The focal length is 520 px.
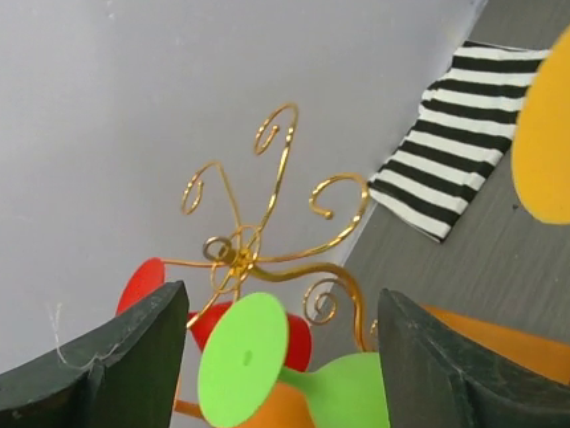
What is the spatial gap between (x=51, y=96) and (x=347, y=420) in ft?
1.64

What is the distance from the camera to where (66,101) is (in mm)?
609

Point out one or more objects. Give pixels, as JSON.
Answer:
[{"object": "thin gold wire rack", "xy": [239, 252]}]

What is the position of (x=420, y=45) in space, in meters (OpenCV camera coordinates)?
(0.217, -0.268, 0.839)

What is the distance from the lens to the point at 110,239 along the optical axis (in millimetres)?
656

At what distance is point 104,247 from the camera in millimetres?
653

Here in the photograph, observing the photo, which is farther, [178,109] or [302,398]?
[178,109]

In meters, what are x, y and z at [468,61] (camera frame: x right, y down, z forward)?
(0.275, -0.228, 0.786)

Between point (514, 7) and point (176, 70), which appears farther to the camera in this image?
point (514, 7)

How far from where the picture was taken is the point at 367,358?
321 millimetres

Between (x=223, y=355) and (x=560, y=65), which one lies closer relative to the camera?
(x=560, y=65)

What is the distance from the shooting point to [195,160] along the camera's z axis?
69.2cm

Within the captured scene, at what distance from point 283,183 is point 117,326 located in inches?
25.88

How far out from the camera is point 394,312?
124mm

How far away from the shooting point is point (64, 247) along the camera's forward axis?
24.86 inches

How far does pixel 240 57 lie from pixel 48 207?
12.19 inches

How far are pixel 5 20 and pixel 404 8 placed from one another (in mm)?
555

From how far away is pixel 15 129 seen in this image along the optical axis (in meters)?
0.59
